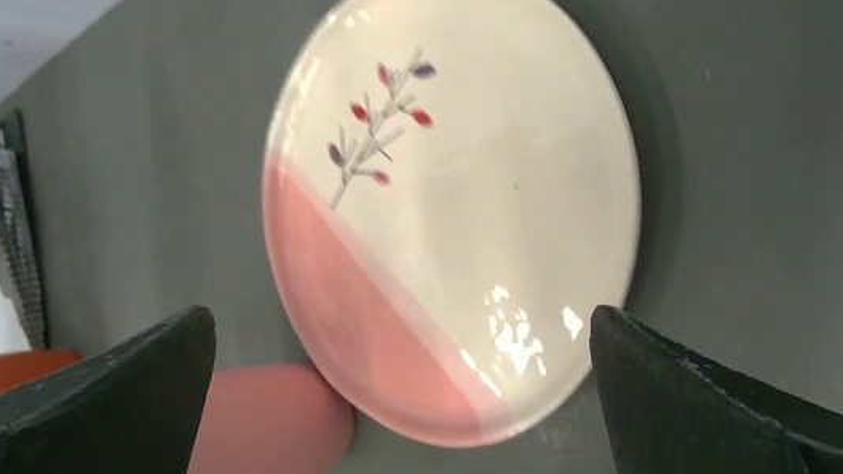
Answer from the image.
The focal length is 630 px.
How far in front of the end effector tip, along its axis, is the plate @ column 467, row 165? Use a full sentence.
The approach depth from the fingertips to the plate @ column 467, row 165 is about 0.112 meters.

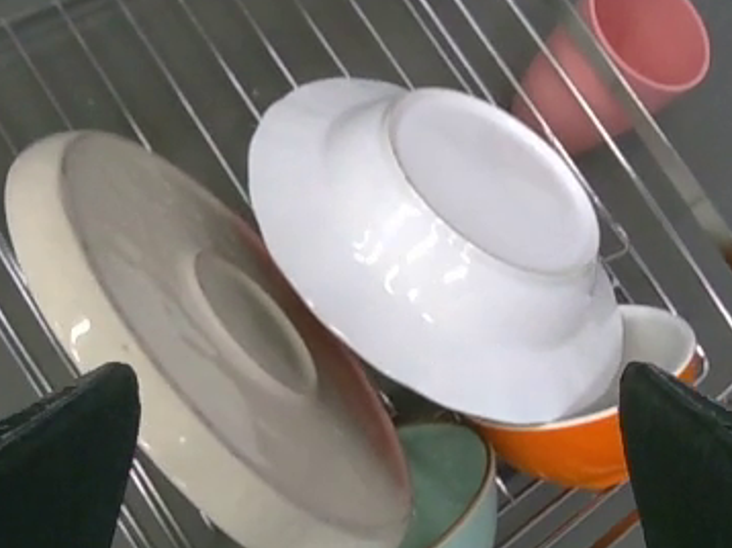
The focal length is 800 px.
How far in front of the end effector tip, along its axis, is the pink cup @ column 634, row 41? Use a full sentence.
The approach depth from the fingertips to the pink cup @ column 634, row 41 is about 0.318 meters.

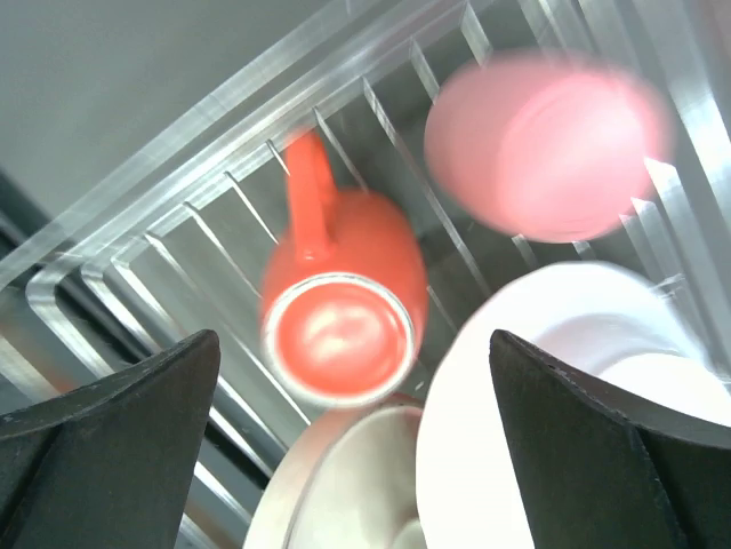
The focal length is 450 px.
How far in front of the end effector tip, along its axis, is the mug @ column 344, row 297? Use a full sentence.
The approach depth from the fingertips to the mug @ column 344, row 297 is about 0.024 meters.

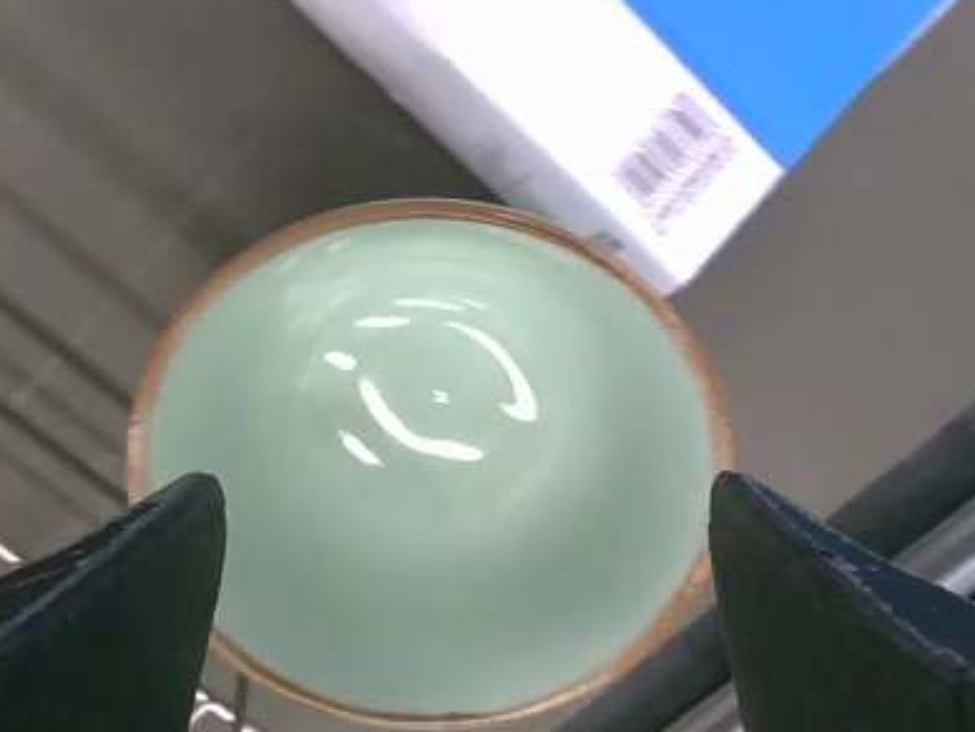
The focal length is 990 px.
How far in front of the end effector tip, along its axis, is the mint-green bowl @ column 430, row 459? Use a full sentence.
The approach depth from the fingertips to the mint-green bowl @ column 430, row 459 is about 0.056 meters.

